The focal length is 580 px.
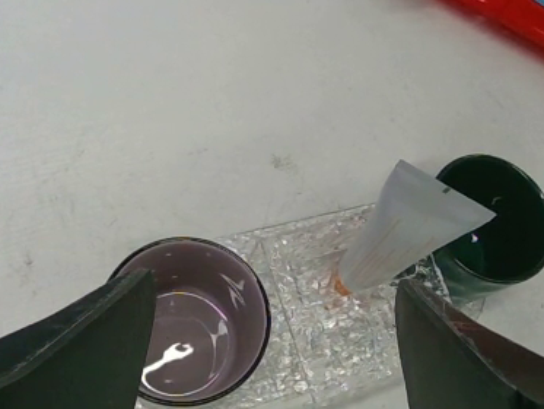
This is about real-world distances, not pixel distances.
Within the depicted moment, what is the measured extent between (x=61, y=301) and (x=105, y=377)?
0.28 metres

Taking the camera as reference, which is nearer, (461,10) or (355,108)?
(355,108)

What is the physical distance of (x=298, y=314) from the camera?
398mm

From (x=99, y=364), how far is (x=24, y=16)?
1.361 feet

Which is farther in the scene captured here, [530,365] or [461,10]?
[461,10]

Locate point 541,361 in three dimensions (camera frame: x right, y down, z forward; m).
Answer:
(0.043, 0.025, 0.089)

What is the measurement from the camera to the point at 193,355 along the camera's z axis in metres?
0.37

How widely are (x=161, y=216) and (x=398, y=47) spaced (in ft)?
0.87

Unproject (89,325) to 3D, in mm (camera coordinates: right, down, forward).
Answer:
(-34, 22, 106)

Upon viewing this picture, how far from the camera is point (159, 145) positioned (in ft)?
1.42

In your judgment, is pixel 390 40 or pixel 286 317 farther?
pixel 390 40

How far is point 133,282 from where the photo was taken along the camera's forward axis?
0.443 feet

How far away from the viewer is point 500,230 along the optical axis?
40.9cm

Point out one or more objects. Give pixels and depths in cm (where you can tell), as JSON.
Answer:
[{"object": "clear glittery tray", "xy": [331, 348]}, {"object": "dark green mug", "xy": [496, 238], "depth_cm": 41.5}, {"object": "mauve cup", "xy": [193, 319], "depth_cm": 37.4}, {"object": "white tube", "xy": [412, 224], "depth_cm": 28.1}]

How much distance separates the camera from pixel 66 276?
382 mm

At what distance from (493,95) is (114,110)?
330mm

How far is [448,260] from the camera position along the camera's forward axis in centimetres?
34.5

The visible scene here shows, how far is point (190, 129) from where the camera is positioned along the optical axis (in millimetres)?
442
